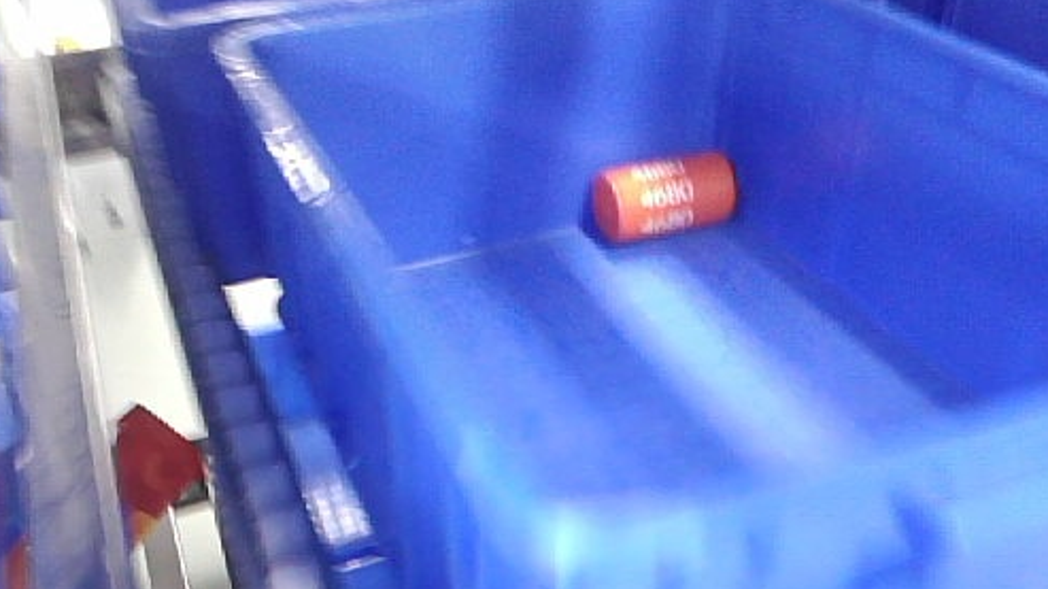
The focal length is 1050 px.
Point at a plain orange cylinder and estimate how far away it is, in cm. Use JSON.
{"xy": [681, 192], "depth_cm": 64.5}
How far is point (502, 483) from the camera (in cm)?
25.9
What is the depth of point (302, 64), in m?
0.568
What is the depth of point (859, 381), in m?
0.537
